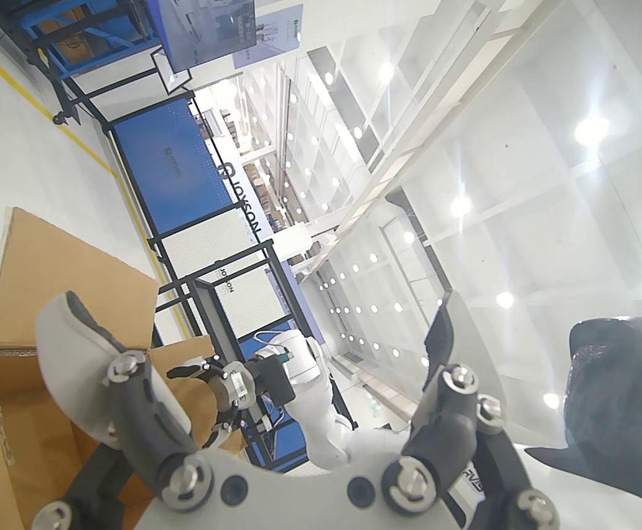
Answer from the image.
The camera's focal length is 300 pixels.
**Estimate the distance from the camera to the point at (605,260). Measure in feet.**
13.7

**Depth check: which is nearer the camera, the point at (522,378) or the point at (202,288)?**
point at (202,288)

**Which is the more faraway one, the point at (623,248) or the point at (37,17)?**
point at (623,248)

**For the point at (500,10) and the point at (78,70), which is farther from the camera?**
point at (500,10)

